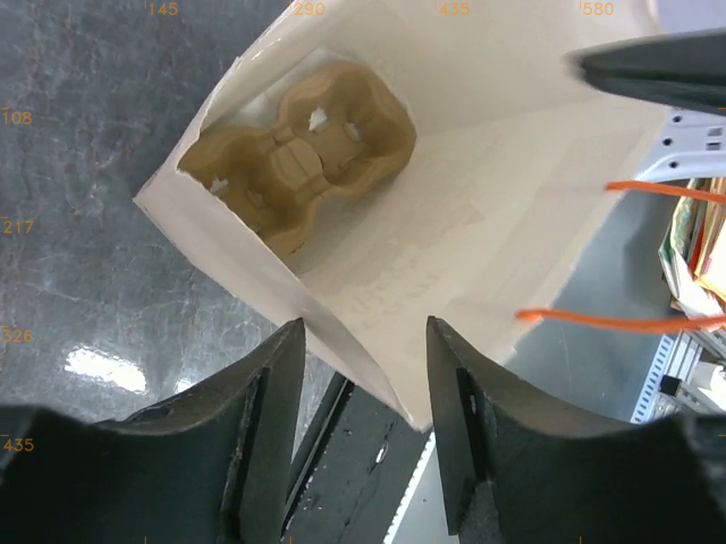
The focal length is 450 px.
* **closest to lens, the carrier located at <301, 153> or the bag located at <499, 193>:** the bag
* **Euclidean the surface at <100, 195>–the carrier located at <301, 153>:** 6 in
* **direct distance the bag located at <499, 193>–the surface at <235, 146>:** 8 in
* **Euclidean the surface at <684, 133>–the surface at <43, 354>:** 20 in
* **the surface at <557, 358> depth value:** 23 in
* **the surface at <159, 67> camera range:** 13 in
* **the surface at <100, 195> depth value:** 13 in
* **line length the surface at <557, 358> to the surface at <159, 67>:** 21 in
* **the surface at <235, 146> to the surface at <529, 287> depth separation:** 5 in
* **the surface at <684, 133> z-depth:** 13 in
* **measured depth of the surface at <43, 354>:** 13 in
